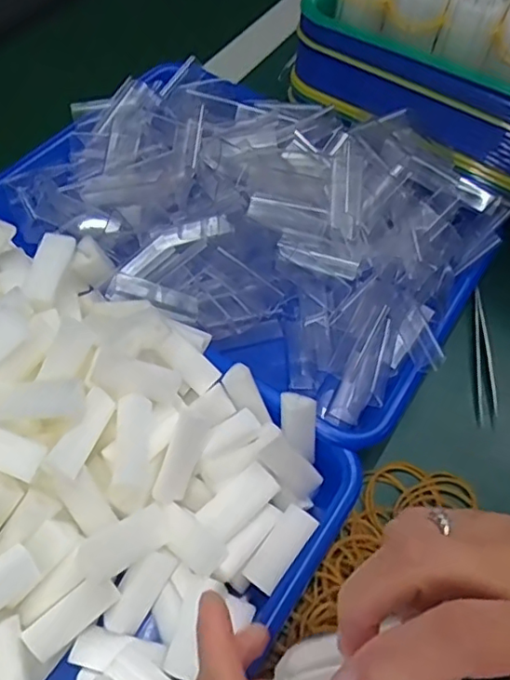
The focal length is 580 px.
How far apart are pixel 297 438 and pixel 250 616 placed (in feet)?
0.307

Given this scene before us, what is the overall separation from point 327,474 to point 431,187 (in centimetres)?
23.1

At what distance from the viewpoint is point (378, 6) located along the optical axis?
42.9 cm

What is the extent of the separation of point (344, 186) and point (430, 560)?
10.05 inches

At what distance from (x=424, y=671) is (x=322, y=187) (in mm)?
295

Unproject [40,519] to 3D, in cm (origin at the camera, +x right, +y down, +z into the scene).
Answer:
(-10.2, 8.5, 27.5)

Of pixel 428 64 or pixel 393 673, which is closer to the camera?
pixel 393 673

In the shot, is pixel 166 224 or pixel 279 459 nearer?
pixel 279 459

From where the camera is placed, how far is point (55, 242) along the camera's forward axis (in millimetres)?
331

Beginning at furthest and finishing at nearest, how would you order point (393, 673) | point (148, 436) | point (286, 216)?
1. point (286, 216)
2. point (148, 436)
3. point (393, 673)

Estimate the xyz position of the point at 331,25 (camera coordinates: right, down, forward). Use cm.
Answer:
(5.7, -23.5, 43.9)

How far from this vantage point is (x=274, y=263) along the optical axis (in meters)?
0.387

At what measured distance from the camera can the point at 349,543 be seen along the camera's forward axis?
0.326m

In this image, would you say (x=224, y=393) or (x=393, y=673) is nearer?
(x=393, y=673)

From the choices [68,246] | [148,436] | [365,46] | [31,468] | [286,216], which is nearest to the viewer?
[31,468]

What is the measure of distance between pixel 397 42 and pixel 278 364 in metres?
0.243

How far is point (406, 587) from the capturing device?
187 millimetres

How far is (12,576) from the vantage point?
0.261m

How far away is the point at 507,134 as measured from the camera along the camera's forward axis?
41.8 cm

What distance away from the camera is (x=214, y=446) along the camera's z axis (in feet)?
1.039

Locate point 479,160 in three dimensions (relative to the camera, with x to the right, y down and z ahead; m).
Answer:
(0.168, -0.134, 0.443)

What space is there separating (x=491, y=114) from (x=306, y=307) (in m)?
0.190

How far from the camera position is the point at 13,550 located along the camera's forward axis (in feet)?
0.874
